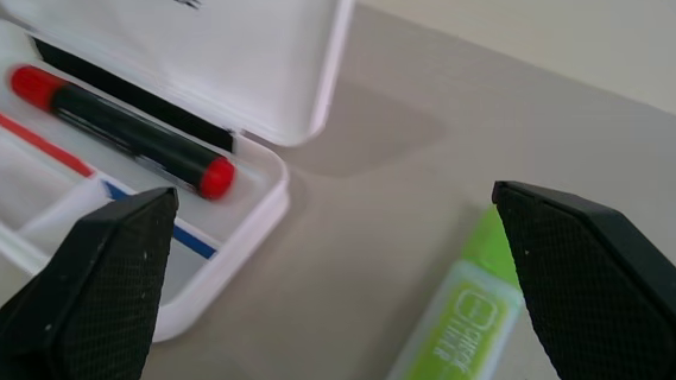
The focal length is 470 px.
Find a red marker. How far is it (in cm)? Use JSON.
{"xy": [157, 149], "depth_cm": 18.7}
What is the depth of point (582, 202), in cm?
8.1
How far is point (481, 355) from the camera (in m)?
0.134
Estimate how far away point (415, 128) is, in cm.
22.3
